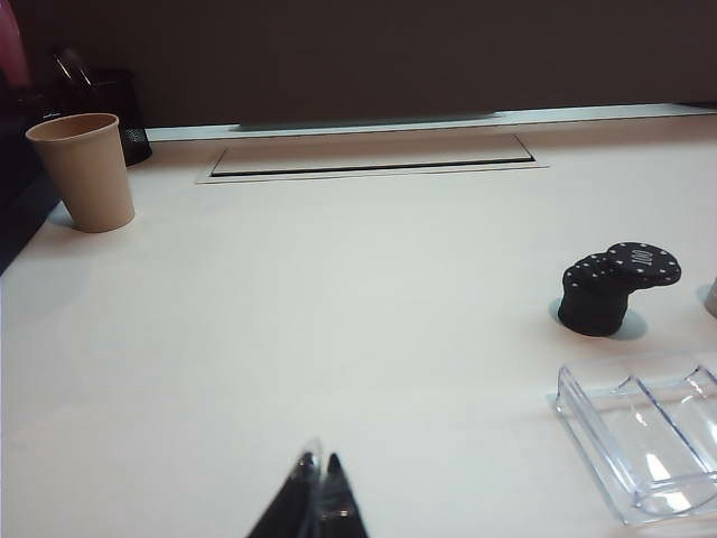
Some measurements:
Does the photo show a paper cup? (Y/N)
Answer: Y.
Can you see the black chip? (Y/N)
Answer: Y.
Point to the box.
Answer: (644, 443)
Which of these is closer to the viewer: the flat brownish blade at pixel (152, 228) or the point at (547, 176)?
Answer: No flat brownish blade visible.
